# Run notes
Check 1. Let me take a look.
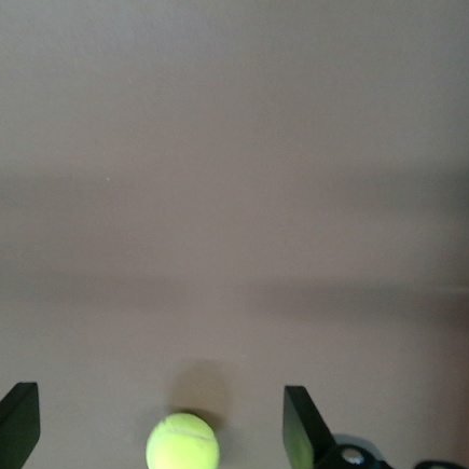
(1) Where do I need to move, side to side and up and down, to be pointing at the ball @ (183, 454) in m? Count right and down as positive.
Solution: 0.005, 0.151
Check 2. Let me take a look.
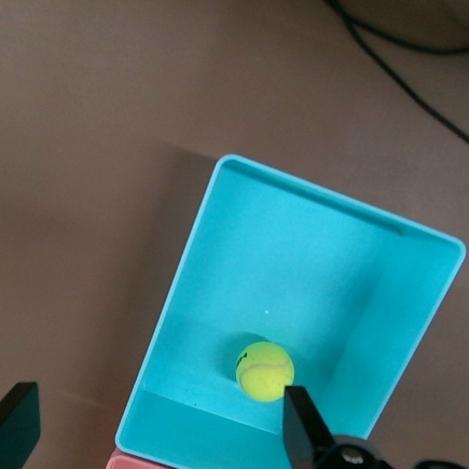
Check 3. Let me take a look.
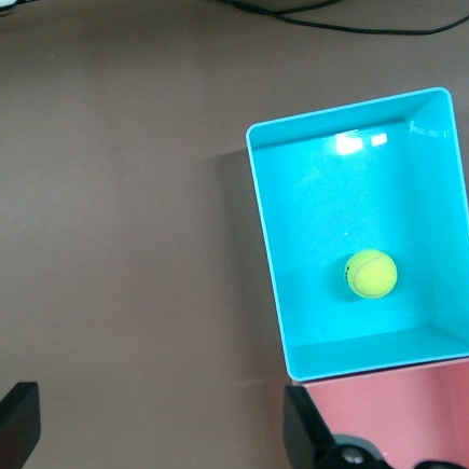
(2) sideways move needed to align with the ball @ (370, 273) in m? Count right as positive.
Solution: 0.245
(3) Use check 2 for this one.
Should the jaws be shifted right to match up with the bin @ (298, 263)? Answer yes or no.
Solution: yes
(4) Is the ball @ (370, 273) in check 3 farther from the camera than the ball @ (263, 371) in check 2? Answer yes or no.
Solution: yes
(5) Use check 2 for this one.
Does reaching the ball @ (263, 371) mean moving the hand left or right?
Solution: right
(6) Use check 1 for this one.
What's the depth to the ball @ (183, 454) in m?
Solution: 0.368
